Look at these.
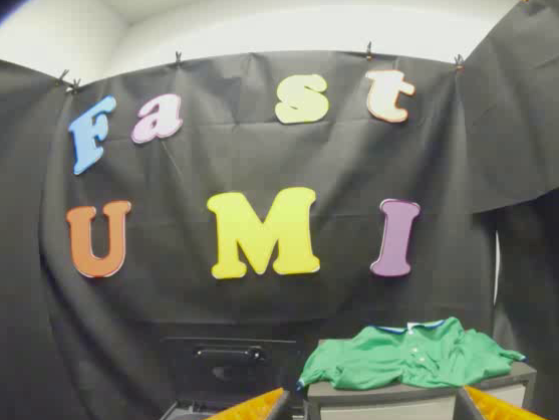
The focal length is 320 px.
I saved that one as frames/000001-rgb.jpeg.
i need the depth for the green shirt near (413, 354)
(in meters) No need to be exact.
0.50
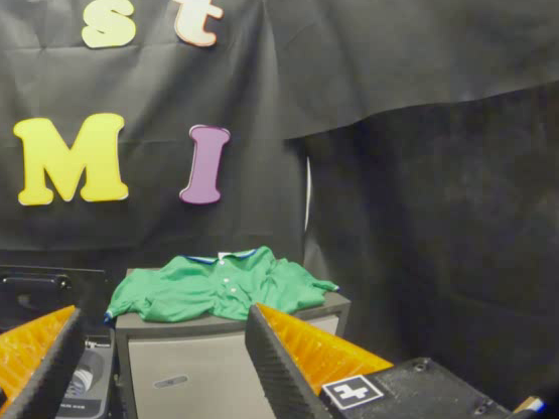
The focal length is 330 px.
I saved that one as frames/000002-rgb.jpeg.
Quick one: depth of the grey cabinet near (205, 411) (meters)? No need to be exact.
0.48
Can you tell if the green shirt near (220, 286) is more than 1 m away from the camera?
no
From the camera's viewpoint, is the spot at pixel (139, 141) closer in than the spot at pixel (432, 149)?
no
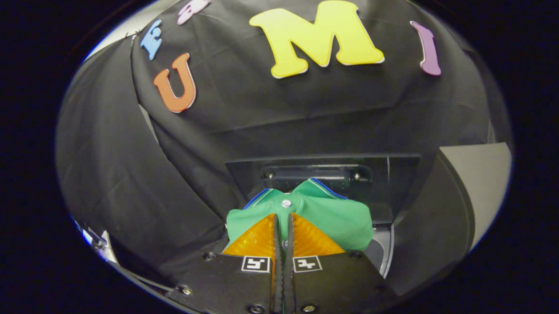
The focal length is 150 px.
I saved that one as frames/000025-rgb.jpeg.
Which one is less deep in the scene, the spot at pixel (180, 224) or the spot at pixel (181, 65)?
spot at pixel (181, 65)
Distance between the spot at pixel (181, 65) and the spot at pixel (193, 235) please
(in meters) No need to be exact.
1.28
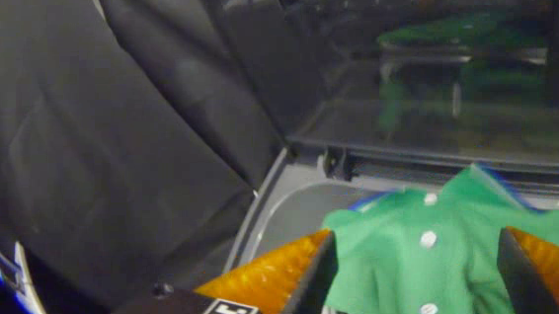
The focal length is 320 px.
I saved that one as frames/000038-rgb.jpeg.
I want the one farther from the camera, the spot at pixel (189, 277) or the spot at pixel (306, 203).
spot at pixel (189, 277)
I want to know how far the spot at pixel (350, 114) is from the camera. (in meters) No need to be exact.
0.27
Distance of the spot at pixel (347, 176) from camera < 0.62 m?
yes
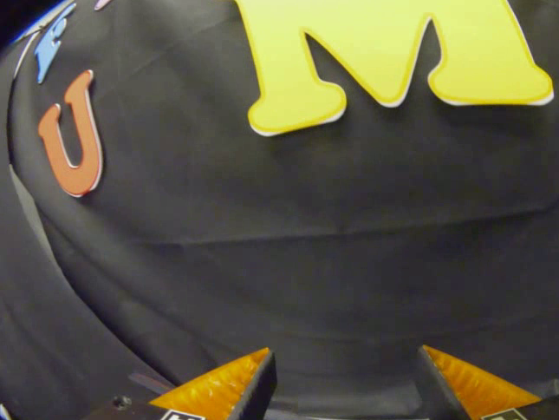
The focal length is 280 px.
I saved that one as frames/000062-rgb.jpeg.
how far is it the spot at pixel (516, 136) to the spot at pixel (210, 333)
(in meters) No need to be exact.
0.78
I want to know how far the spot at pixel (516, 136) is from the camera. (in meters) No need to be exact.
0.23
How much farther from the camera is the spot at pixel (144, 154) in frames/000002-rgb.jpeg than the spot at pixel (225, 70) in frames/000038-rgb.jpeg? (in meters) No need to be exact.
0.13
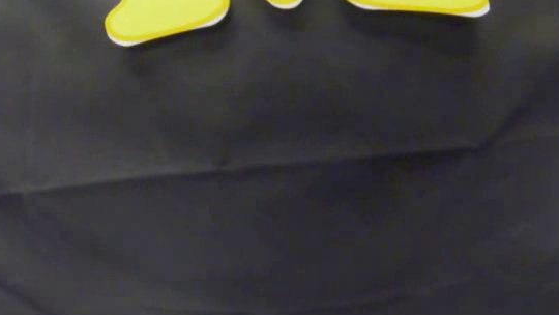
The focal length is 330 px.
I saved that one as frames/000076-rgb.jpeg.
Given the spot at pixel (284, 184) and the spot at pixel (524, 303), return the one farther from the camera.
spot at pixel (524, 303)
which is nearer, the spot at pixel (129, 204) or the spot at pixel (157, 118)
spot at pixel (157, 118)
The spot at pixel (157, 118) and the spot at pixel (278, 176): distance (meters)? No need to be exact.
0.14
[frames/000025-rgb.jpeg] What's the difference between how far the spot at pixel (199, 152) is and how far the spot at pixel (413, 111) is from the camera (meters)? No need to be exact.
0.38
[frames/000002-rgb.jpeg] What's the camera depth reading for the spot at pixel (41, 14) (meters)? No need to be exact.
0.71
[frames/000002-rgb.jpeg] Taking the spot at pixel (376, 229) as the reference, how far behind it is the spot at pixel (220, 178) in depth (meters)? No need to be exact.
0.18
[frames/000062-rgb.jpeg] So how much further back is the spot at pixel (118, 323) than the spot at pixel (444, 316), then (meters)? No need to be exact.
0.36
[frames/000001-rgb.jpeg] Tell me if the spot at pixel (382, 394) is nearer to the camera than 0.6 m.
yes
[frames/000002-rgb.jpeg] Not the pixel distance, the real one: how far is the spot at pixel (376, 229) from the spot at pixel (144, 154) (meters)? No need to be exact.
0.76
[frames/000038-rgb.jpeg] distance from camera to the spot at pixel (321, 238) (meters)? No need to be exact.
0.15
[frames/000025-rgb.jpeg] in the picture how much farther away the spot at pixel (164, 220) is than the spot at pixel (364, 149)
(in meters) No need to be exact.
0.19
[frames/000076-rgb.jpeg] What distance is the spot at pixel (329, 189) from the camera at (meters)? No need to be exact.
0.36
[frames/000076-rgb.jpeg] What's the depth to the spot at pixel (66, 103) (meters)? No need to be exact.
0.31
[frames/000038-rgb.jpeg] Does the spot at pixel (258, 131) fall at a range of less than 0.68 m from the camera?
no
